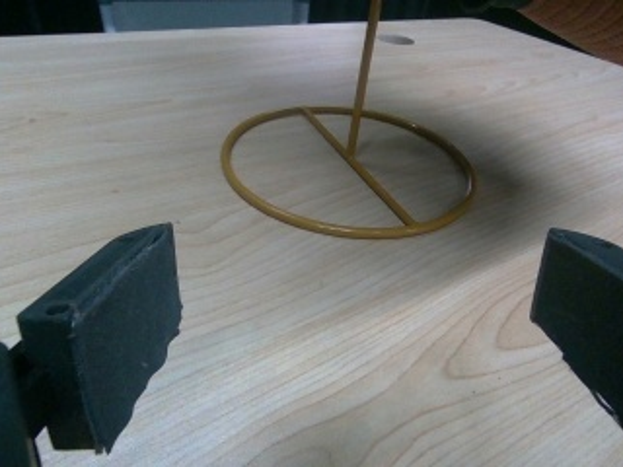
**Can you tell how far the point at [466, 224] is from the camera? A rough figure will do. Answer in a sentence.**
In camera coordinates, the point at [466, 224] has a depth of 0.23 metres.

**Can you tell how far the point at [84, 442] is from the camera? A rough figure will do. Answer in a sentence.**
In camera coordinates, the point at [84, 442] has a depth of 0.07 metres.

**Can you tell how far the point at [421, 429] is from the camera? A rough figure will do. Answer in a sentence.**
In camera coordinates, the point at [421, 429] has a depth of 0.14 metres.

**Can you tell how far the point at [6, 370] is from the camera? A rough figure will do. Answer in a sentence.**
In camera coordinates, the point at [6, 370] has a depth of 0.06 metres.

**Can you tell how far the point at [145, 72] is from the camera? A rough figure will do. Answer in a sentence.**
In camera coordinates, the point at [145, 72] has a depth of 0.37 metres.

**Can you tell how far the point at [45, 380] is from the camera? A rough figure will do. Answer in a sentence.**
In camera coordinates, the point at [45, 380] has a depth of 0.06 metres.

